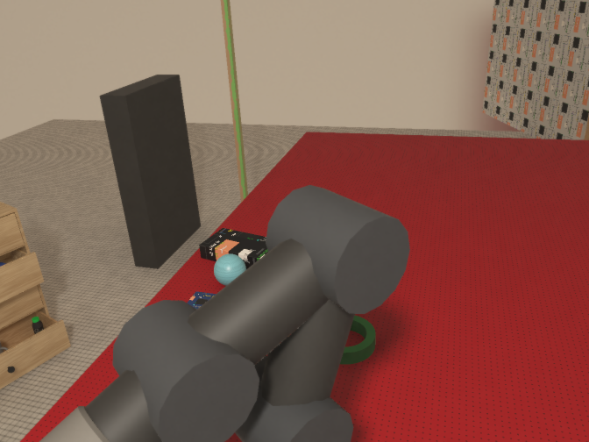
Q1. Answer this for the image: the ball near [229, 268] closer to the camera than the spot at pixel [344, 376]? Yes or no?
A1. no

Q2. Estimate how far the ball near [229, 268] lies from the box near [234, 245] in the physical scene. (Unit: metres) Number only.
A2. 0.132

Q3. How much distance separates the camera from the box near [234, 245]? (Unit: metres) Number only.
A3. 1.158

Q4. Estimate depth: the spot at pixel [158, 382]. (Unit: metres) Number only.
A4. 0.367

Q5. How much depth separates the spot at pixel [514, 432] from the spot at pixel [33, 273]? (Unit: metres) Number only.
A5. 1.460

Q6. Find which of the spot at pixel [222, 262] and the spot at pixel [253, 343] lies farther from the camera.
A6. spot at pixel [222, 262]

